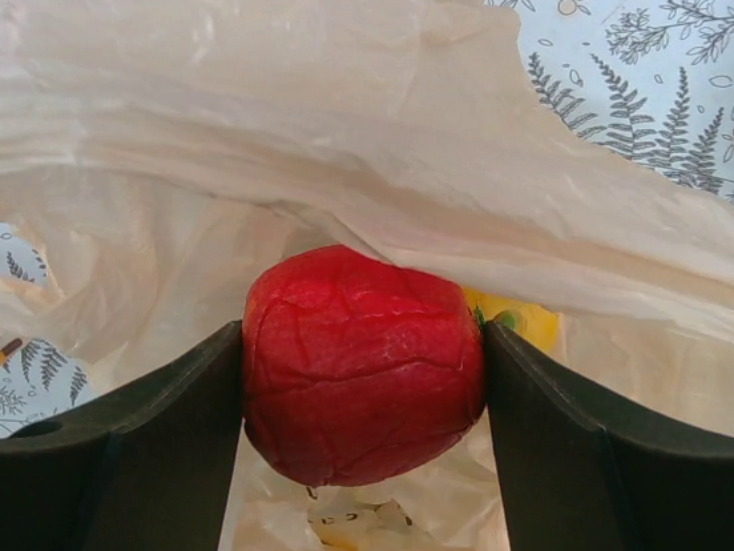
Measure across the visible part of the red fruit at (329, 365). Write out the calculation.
Actual size ≈ 5.9 cm
Edge pixels: (244, 367), (485, 363)
Apparent size = sqrt((485 - 244)^2 + (367 - 363)^2) = 241 px
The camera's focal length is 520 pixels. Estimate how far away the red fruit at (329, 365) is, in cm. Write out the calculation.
Depth = focal length * actual size / apparent size = 520 * 5.9 / 241 = 12.7 cm
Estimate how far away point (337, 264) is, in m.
0.14
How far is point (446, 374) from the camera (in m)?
0.12
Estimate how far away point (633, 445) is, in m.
0.06
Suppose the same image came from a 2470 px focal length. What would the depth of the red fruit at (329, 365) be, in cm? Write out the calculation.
Depth = focal length * actual size / apparent size = 2470 * 5.9 / 241 = 60.5 cm
